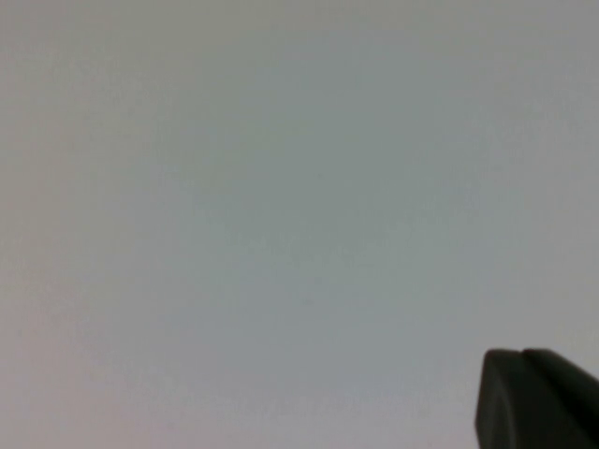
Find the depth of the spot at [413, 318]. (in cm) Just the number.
30.2

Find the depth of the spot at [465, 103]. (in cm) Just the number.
30.0

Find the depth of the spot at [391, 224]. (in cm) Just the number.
30.1

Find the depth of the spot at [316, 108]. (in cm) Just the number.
30.2

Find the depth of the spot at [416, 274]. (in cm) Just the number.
30.1

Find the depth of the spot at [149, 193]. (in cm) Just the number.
30.5

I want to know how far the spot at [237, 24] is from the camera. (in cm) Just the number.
30.4

